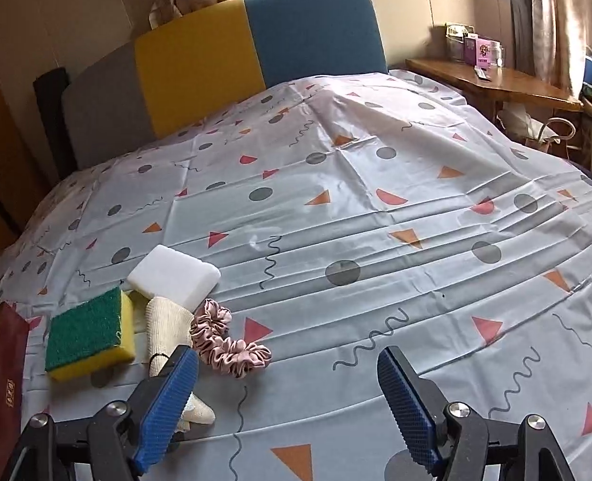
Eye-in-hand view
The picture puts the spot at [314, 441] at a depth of 15.3 cm.
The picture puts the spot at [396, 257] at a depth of 25.5 cm.
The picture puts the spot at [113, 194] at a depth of 50.1 cm.
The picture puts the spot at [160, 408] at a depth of 7.0 cm.
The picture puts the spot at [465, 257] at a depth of 23.9 cm.
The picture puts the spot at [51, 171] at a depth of 113.3 cm.
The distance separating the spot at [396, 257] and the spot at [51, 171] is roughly 169.3 cm.
